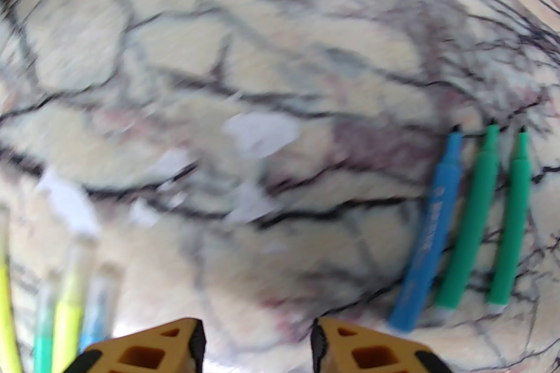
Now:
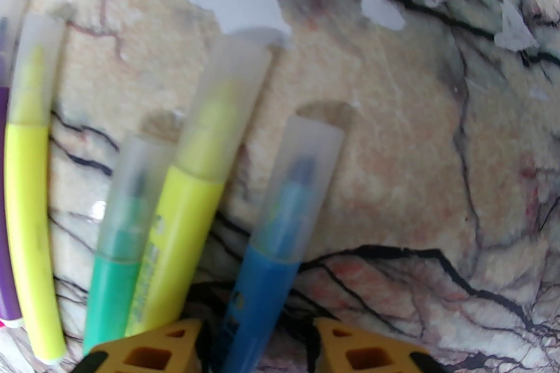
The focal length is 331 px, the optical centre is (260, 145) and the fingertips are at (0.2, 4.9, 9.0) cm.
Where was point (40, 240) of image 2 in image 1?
[7, 321]
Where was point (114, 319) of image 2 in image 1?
[46, 367]
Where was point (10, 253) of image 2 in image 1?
out of view
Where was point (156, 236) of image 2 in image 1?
[56, 327]
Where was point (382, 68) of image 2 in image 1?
[144, 248]
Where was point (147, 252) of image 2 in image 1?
[54, 335]
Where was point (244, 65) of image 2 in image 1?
[78, 254]
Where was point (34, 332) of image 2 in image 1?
[6, 371]
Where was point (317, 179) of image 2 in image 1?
[107, 304]
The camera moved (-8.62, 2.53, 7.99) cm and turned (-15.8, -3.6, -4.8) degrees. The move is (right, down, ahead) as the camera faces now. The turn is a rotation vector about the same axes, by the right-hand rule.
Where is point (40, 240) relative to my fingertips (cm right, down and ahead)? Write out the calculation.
Same point in image 1: (7, 321)
Lens distortion: too large to triangulate
Estimated depth ≈ 8.8 cm
Right of the camera ≈ -7.4 cm
Down from the camera ≈ 3.2 cm
From the fingertips = (right, down, depth) − fingertips = (-7.4, 3.2, 8.8) − (0.2, 4.9, 9.0) = (-7.6, -1.7, -0.2) cm
Between the fingers? no
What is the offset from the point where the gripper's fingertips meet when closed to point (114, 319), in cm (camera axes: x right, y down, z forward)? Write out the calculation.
Same point in image 1: (46, 367)
Lens distortion: too large to triangulate
Estimated depth ≈ 8.3 cm
Right of the camera ≈ -4.5 cm
Down from the camera ≈ 5.4 cm
From the fingertips = (right, down, depth) − fingertips = (-4.5, 5.4, 8.3) − (0.2, 4.9, 9.0) = (-4.7, 0.5, -0.7) cm
Between the fingers? maybe
